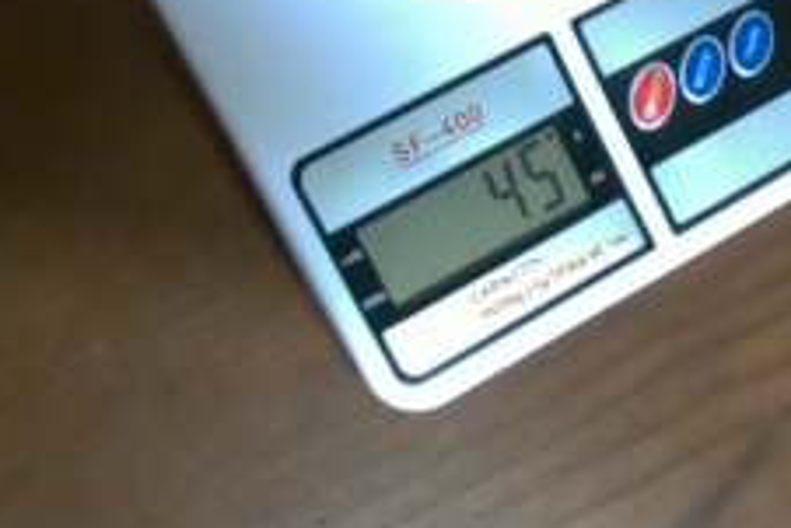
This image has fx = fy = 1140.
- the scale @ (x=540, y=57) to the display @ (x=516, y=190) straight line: 1.2 in
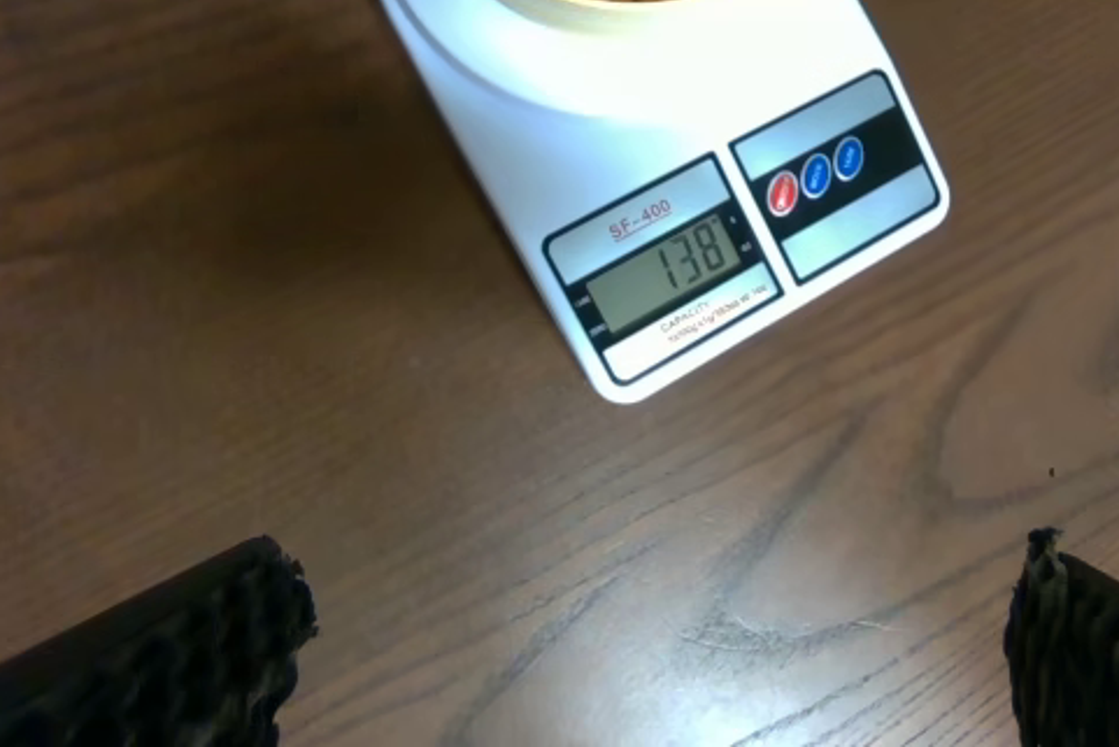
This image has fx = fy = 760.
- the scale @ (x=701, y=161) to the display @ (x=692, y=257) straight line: 1.3 in
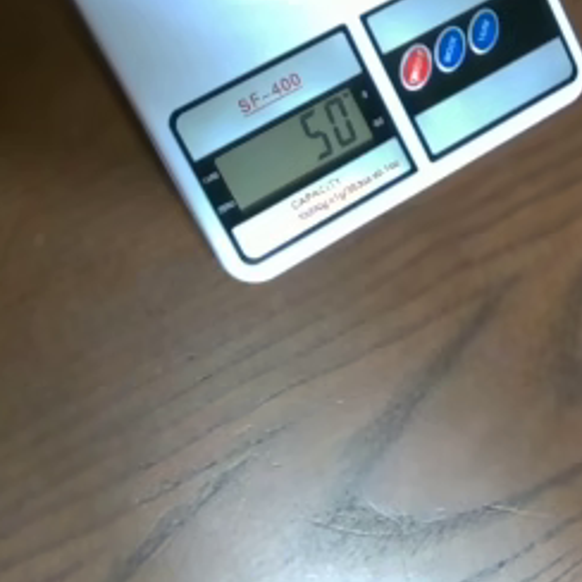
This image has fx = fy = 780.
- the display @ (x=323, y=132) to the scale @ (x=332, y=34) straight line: 1.3 in
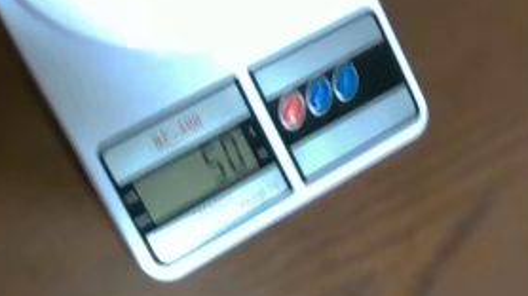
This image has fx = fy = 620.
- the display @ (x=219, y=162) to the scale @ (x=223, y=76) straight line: 1.4 in
